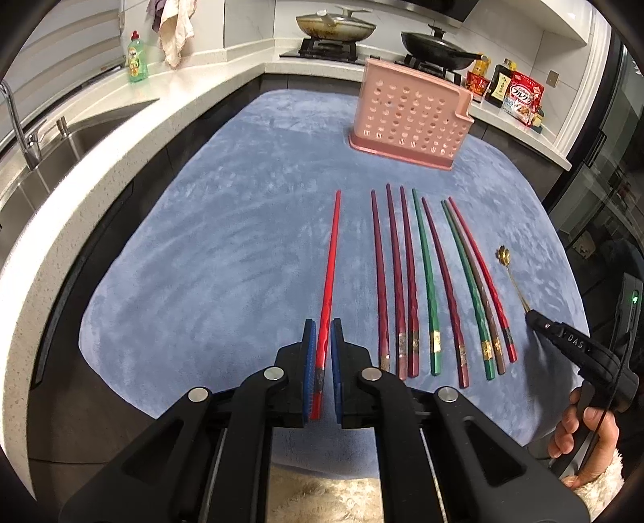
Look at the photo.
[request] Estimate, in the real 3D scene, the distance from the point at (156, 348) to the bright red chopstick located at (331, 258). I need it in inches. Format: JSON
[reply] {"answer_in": 7.0}
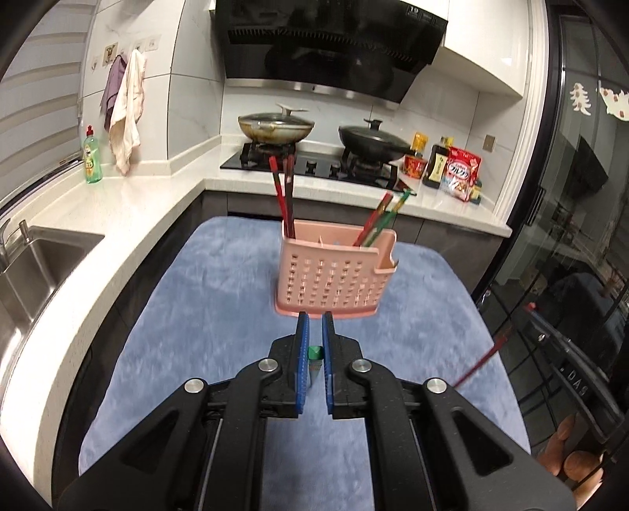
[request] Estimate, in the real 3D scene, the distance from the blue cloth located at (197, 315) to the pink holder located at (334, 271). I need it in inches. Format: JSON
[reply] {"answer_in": 9.3}
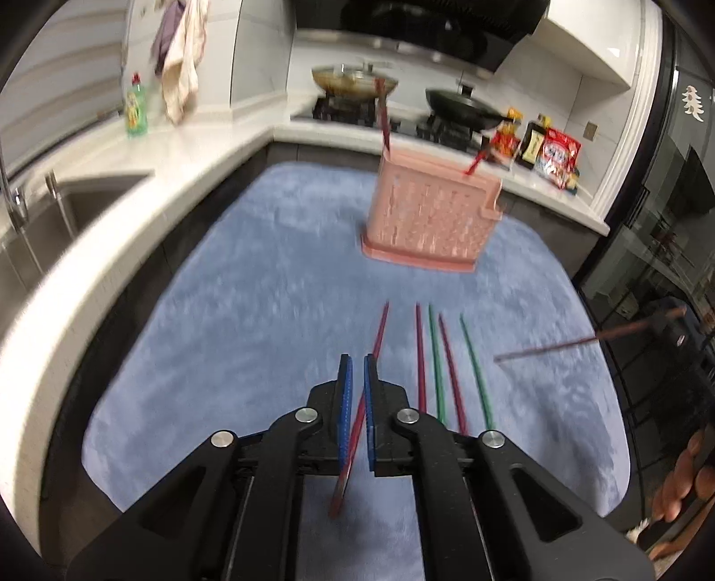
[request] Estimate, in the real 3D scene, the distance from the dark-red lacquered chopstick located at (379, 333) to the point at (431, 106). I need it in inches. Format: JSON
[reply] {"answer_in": 36.8}
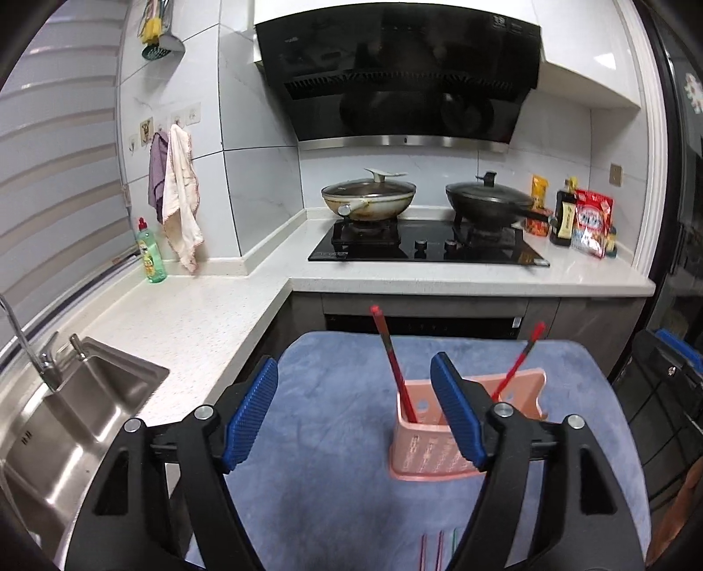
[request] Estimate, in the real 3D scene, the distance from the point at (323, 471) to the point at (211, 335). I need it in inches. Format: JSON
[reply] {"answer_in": 13.8}
